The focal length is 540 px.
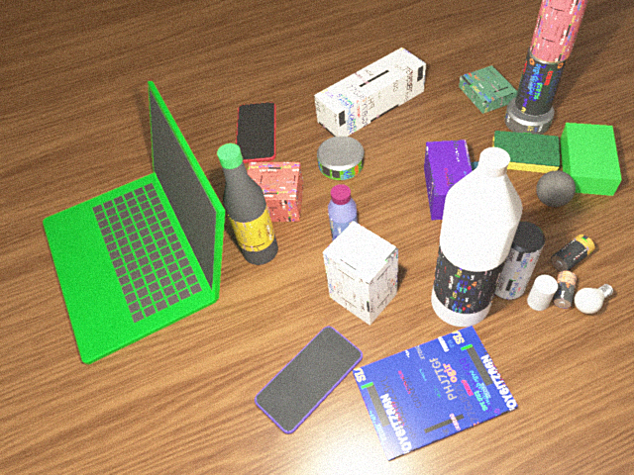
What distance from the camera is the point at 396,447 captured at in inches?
27.42

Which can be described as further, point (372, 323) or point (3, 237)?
point (3, 237)

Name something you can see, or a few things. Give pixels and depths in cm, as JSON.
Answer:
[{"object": "box", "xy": [369, 93], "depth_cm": 101.0}, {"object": "ball", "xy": [556, 188], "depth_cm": 85.9}, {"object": "can", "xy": [520, 260], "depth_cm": 72.2}, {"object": "bottle", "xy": [475, 240], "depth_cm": 62.0}]

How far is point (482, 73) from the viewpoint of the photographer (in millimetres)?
1075

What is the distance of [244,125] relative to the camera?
3.544 feet

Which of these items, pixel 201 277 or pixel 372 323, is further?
pixel 201 277

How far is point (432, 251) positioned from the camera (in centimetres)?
87.5

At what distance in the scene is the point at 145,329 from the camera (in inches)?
32.75

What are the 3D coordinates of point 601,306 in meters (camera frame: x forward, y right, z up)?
(0.790, 0.423, -0.102)

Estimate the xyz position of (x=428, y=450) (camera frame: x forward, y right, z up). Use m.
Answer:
(0.699, 0.144, -0.276)

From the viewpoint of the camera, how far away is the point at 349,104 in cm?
99.7

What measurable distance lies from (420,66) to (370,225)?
0.35 meters

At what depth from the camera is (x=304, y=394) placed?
751mm

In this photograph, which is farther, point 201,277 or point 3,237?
point 3,237

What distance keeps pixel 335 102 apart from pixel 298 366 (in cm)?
49.3

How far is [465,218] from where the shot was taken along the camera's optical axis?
60.9 cm

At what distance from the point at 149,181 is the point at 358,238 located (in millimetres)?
459

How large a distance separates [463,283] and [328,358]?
0.727 ft
